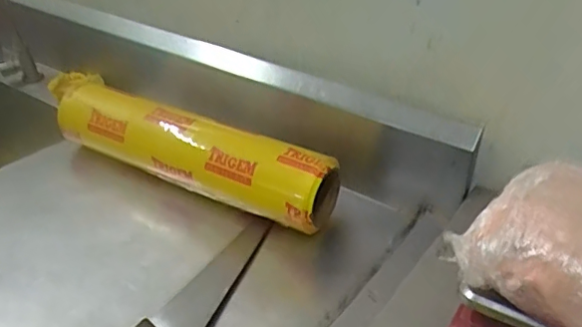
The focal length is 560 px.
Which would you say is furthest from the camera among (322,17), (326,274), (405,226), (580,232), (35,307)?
(322,17)

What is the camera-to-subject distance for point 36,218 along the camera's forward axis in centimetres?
74.0

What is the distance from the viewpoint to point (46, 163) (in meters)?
0.868

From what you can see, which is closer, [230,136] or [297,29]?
[230,136]

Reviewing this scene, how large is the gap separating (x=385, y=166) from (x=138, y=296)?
0.385 m

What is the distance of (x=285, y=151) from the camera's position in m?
0.759

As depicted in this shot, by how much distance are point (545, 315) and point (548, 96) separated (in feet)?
1.344

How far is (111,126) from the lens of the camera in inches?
32.47

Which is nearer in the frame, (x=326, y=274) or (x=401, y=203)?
(x=326, y=274)

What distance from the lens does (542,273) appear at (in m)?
0.383

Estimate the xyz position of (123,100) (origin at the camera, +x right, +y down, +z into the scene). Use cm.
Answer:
(-25.0, -9.4, 83.3)

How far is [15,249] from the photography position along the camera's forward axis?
0.690 m

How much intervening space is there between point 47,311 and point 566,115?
658mm

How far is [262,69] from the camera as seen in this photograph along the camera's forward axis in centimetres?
122.6

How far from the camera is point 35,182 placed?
2.679ft

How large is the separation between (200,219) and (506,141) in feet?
1.429

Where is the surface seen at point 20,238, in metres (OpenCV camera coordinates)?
(-0.341, 0.095, 0.706)

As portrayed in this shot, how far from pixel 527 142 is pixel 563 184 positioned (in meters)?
0.320

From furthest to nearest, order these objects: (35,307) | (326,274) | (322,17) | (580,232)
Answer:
1. (322,17)
2. (326,274)
3. (35,307)
4. (580,232)

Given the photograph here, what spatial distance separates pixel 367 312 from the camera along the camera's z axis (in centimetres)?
57.9

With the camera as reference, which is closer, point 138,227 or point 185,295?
point 185,295

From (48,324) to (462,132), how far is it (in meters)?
0.537

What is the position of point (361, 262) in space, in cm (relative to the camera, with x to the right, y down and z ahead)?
(8.9, 12.6, 71.3)
